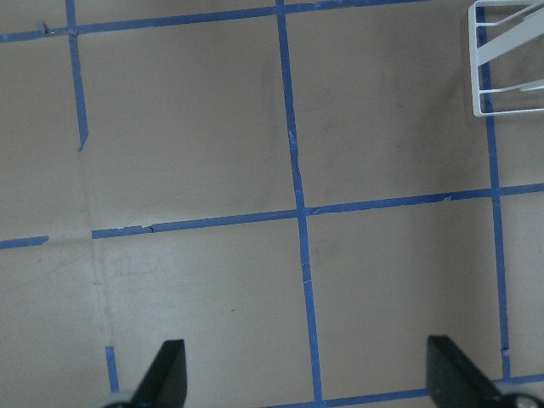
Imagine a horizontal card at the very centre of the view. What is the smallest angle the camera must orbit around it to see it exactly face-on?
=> 3 degrees.
